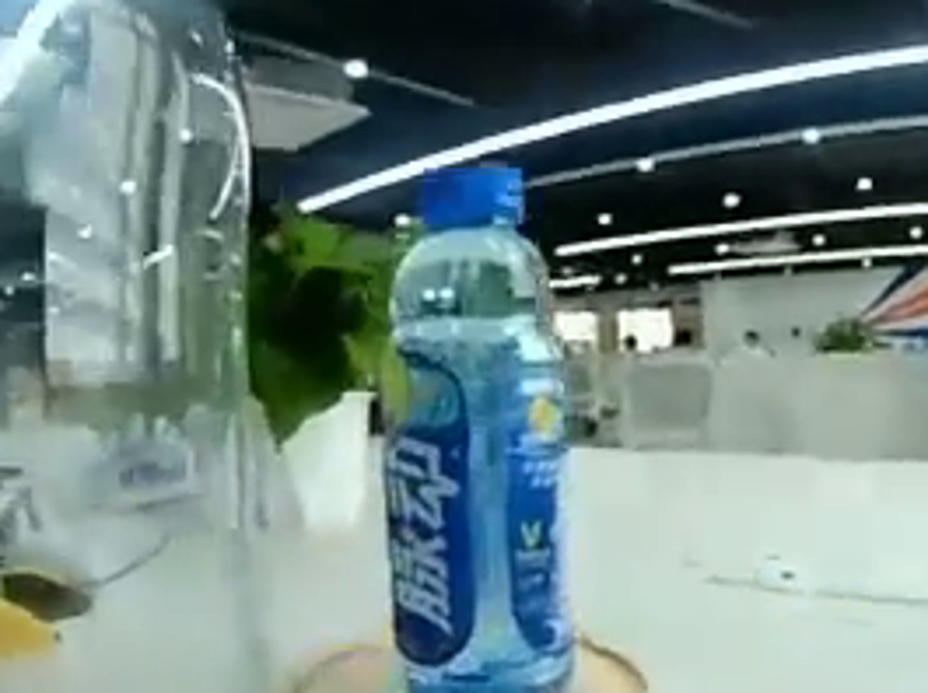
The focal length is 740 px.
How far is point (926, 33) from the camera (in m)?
3.14
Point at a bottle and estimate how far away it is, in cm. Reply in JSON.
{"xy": [474, 372], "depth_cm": 24.6}
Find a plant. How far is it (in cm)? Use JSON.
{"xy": [320, 278], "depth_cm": 63.6}
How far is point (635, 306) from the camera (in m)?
4.90
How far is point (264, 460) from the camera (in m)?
0.71
